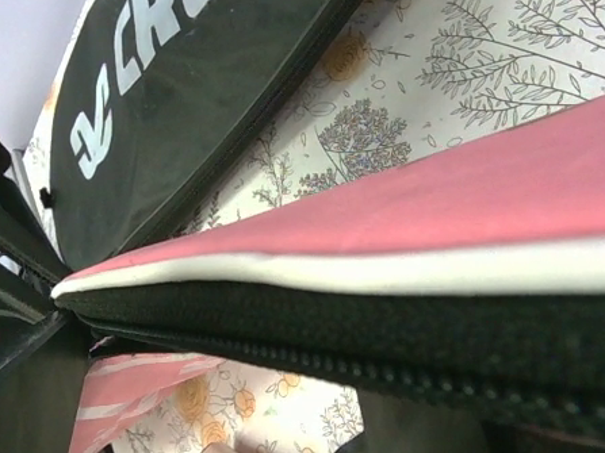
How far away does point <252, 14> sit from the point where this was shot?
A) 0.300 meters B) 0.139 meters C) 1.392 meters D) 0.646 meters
A
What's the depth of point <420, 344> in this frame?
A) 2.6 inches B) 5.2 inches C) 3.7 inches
A
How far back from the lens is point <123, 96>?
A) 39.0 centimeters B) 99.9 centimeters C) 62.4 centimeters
A
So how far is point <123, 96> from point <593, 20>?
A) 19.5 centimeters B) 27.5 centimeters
B
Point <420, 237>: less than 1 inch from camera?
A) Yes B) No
B
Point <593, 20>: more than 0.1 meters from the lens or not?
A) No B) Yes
B
